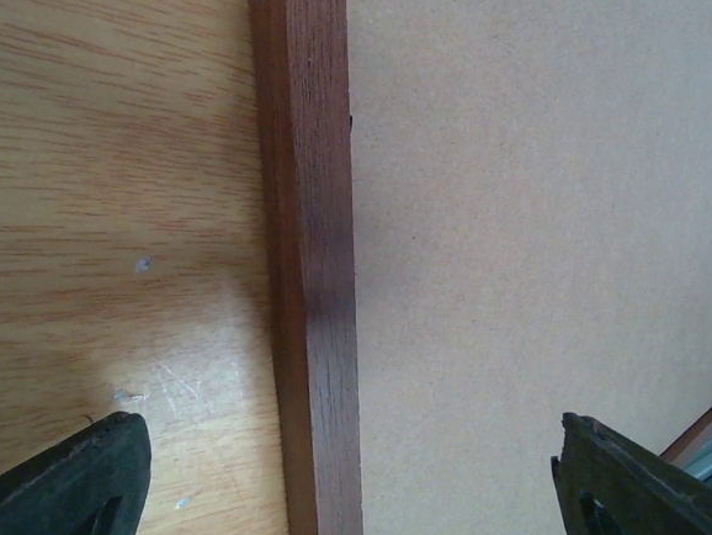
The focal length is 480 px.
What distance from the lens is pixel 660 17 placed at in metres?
0.214

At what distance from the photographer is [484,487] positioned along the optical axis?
0.195m

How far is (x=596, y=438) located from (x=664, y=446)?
302mm

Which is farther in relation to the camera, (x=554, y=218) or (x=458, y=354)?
(x=554, y=218)

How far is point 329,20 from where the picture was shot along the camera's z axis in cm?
10.5

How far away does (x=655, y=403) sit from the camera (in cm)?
28.9

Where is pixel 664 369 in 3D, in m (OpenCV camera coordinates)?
(0.183, 0.060, 0.286)

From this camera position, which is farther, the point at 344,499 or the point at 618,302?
the point at 618,302

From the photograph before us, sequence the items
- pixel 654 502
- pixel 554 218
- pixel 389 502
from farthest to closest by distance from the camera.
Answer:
pixel 554 218, pixel 389 502, pixel 654 502

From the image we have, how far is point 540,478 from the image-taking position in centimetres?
22.2

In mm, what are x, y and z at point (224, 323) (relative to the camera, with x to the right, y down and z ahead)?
(-32, 13, 116)

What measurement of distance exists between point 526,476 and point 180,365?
17.1cm

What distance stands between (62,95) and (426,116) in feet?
0.305

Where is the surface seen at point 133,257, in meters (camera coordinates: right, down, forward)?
(-0.047, -0.002, 0.100)

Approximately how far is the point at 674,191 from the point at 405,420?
0.663ft

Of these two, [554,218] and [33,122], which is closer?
[33,122]

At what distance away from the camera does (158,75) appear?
0.096m

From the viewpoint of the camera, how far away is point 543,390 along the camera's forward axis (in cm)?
21.0

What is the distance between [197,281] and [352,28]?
73 mm

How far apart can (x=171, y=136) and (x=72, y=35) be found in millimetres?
24

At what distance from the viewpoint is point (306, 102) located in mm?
104

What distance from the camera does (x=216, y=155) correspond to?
0.107 metres

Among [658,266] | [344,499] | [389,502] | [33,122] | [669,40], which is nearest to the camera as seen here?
[33,122]
